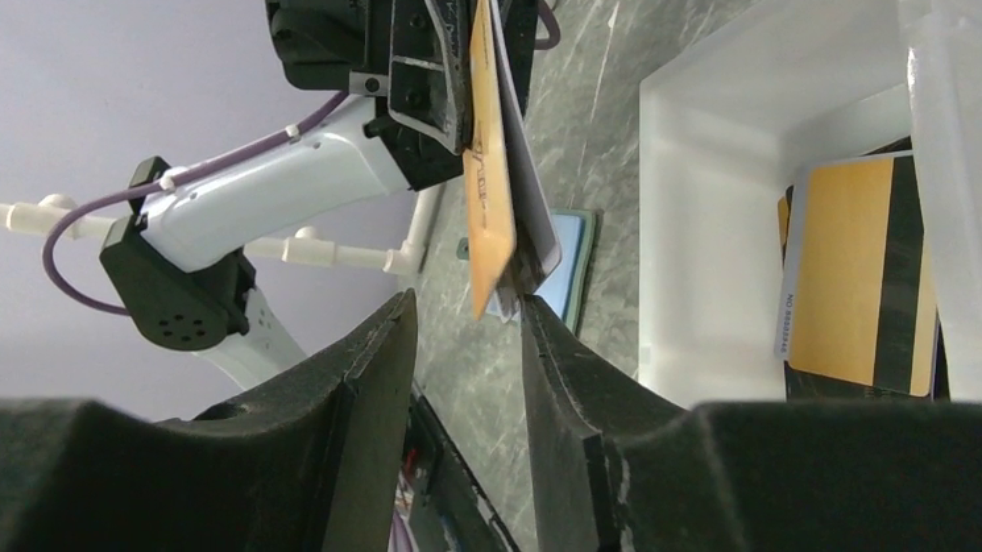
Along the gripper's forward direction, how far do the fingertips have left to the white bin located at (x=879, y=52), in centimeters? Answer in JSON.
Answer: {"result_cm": 10.4}
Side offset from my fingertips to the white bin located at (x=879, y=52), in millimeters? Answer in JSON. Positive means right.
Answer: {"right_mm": 149}
